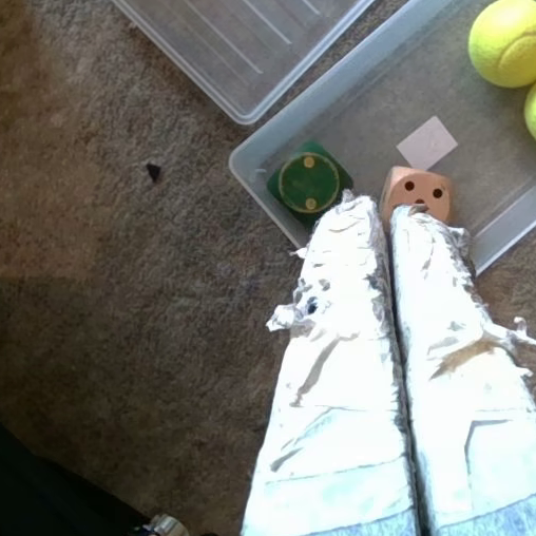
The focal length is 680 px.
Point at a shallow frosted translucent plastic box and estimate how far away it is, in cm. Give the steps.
Position in the image: (404, 80)
Edge pixels: (368, 38), (531, 228)
Span in pixels = sqrt((531 - 368)**2 + (228 - 38)**2) = 250 px
Real span ~ 20.4 cm
Depth = focal length * real span / span in pixels = 680 * 20.4 / 250 = 55.5 cm
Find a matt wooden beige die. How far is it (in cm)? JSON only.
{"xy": [414, 186], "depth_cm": 51.4}
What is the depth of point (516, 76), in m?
0.513
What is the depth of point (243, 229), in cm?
57.2
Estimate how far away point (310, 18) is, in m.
0.559
